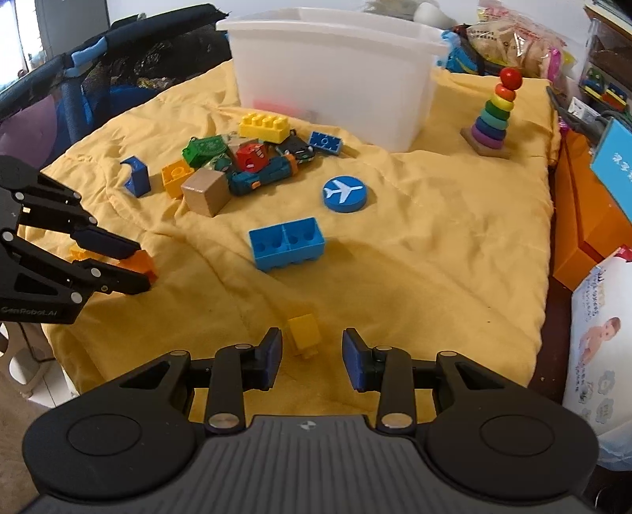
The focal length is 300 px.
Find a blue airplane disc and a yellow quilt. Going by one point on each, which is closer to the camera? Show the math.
Blue airplane disc: pixel (344, 193), depth ≈ 24.1 cm
Yellow quilt: pixel (435, 252), depth ≈ 21.3 cm
Depths: 21.3 < 24.1
Answer: yellow quilt
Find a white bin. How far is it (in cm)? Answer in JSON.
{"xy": [335, 78], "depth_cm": 25.9}
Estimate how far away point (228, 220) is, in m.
0.229
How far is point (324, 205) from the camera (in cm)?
24.5
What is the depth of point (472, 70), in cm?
43.2
